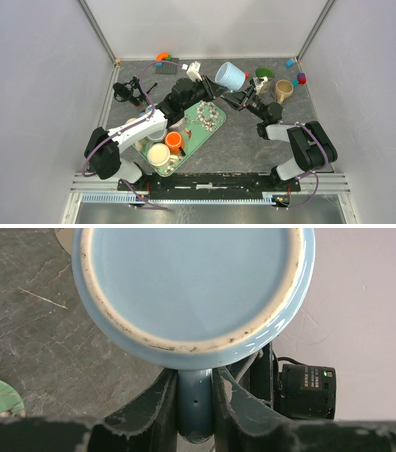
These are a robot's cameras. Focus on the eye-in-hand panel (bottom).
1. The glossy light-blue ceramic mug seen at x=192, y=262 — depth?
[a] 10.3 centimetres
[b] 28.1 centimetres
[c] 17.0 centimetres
a
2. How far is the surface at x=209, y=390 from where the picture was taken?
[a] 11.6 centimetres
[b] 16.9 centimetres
a
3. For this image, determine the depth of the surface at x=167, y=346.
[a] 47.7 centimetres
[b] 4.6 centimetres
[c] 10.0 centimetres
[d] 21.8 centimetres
c
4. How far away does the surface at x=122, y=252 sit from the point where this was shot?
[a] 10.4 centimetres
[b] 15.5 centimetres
a
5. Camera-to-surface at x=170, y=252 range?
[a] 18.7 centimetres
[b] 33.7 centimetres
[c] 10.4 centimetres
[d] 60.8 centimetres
c
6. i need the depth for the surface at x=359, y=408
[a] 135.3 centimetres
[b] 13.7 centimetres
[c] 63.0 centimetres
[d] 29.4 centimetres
c
